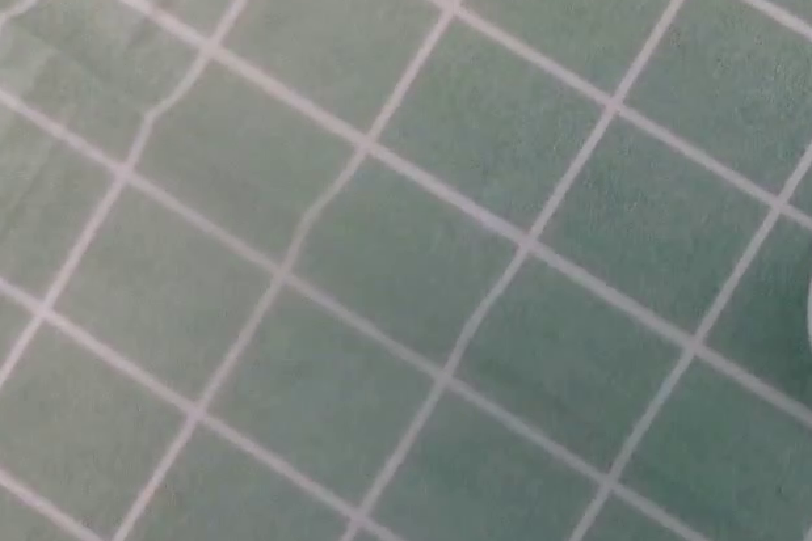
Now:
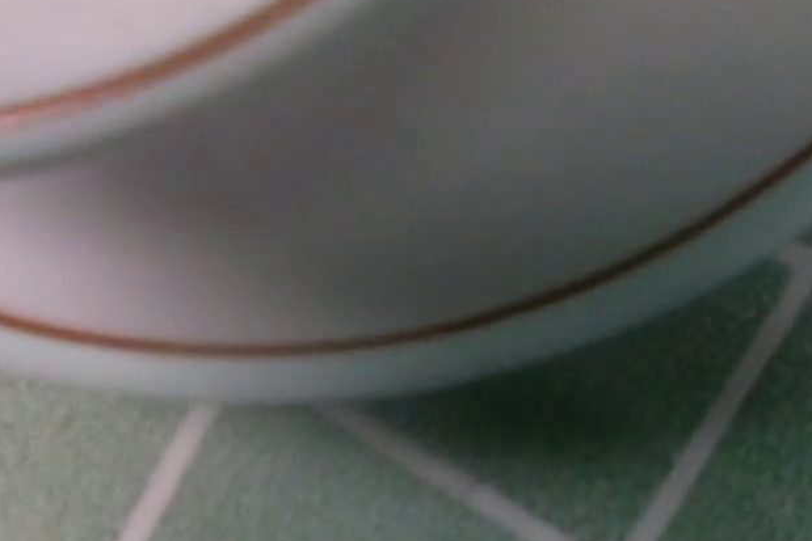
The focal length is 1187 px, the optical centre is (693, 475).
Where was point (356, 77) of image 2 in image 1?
out of view
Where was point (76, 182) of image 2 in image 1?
out of view
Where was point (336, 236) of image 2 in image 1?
out of view
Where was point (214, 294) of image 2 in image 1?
out of view
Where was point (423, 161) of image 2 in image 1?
out of view
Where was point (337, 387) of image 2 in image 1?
out of view
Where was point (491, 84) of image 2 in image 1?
out of view
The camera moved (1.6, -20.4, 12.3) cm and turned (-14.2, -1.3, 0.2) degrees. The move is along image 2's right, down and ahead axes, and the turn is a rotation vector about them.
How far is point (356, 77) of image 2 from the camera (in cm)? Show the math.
Same point in image 1: out of view, so can't triangulate
Depth ≈ 11.0 cm
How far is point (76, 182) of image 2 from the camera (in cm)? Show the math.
Same point in image 1: out of view, so can't triangulate
Depth ≈ 11.5 cm
